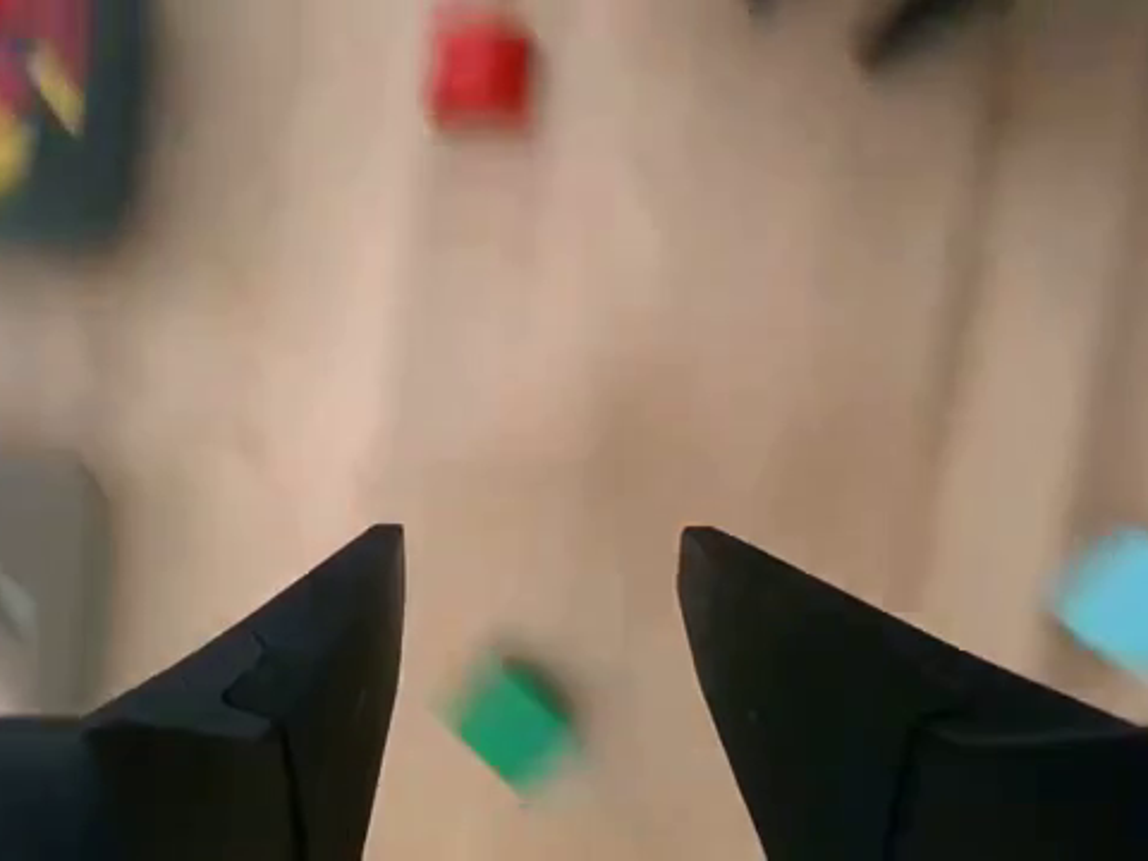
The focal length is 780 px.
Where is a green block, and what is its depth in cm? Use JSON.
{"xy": [515, 721], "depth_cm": 26.3}
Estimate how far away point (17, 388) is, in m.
0.306
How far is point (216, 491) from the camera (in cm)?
29.6
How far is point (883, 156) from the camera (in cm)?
26.1
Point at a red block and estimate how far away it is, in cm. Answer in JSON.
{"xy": [479, 70], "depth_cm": 26.0}
